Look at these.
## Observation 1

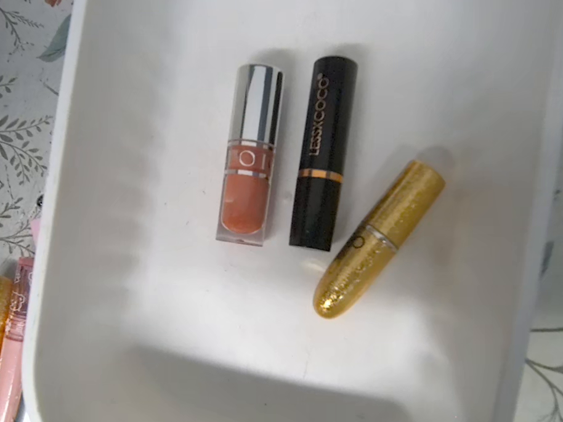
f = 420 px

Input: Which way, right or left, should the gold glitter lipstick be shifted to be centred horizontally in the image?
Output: left
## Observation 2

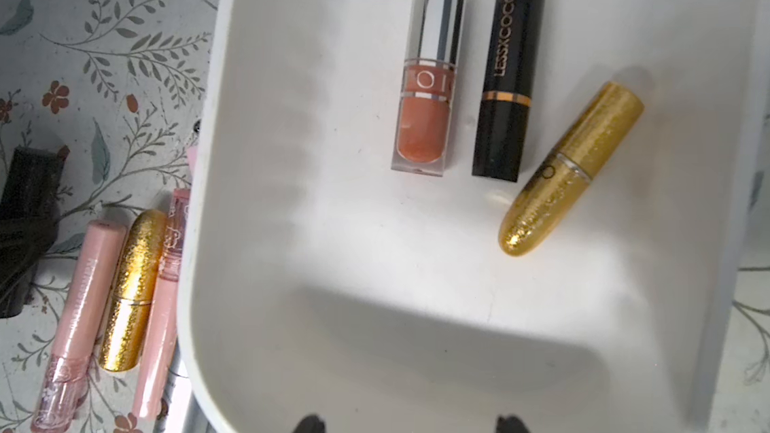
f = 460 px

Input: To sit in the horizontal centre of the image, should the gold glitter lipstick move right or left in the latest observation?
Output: left
